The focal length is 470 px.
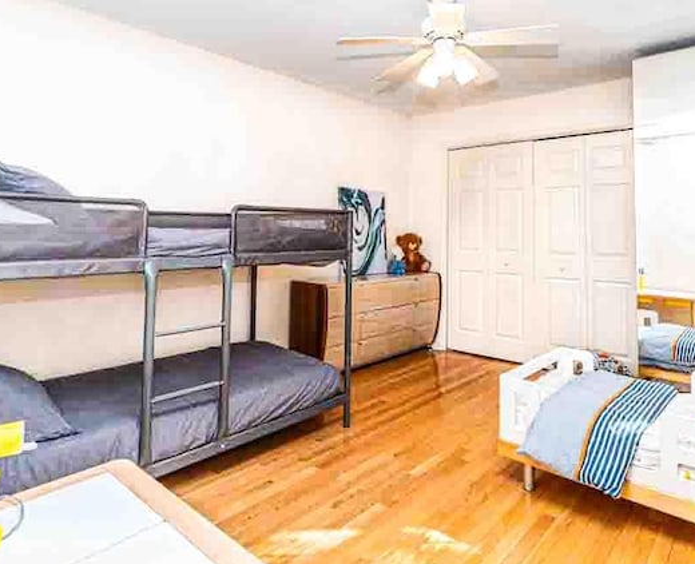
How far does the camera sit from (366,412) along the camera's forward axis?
3.43m

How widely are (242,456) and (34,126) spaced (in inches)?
88.7

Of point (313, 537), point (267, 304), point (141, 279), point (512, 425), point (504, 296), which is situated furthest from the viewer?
point (504, 296)

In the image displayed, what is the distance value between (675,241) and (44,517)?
3872 millimetres

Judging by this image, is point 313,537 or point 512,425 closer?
point 313,537

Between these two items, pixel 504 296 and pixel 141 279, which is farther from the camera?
pixel 504 296

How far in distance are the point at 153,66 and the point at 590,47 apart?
10.0 ft

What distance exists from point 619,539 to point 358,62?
3.35 metres

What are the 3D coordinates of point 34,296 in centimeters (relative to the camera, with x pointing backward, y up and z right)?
(-268, -8, -182)

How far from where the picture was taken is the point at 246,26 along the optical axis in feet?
9.82

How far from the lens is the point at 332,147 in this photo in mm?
4416

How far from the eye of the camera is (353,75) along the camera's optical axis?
12.9 feet

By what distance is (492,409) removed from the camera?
354cm

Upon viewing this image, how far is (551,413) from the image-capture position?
234cm

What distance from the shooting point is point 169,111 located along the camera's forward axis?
127 inches

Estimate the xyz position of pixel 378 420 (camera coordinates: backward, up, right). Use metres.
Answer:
(-3.29, -0.94, 0.21)

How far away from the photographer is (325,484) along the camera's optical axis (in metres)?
2.46

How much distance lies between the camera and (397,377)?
4.23 m

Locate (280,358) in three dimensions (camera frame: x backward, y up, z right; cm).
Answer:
(-316, -51, -45)

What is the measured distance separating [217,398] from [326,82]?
9.55ft

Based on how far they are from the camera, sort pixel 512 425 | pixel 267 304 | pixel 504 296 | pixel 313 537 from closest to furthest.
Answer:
pixel 313 537 < pixel 512 425 < pixel 267 304 < pixel 504 296

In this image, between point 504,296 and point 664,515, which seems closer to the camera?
point 664,515

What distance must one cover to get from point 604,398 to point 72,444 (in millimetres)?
2482
